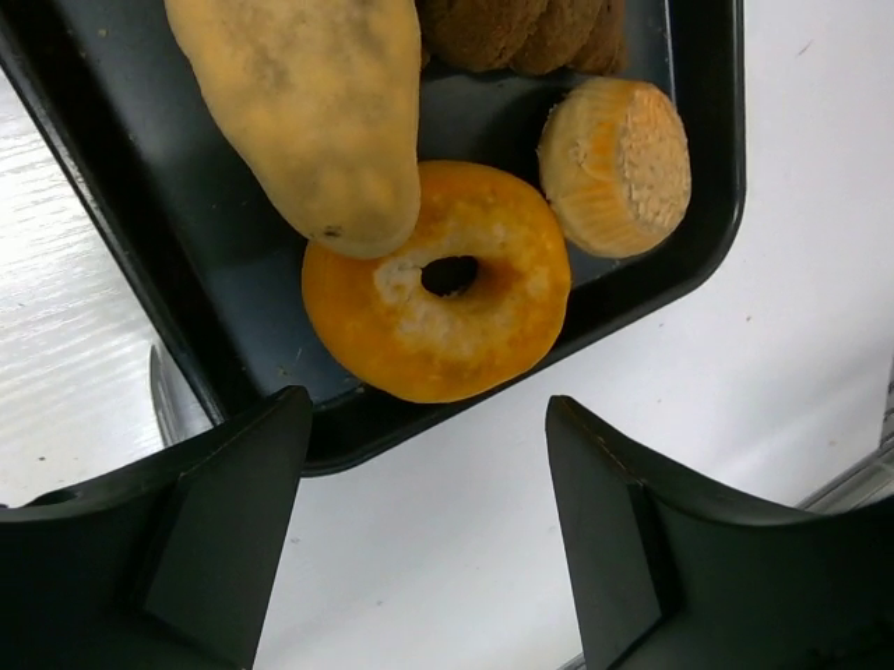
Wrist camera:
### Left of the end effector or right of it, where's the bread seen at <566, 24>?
Right

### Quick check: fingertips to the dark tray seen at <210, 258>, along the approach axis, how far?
5.4 cm

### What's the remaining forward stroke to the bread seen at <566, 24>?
9.8 cm

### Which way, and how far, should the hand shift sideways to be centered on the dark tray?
7.3 cm to the left

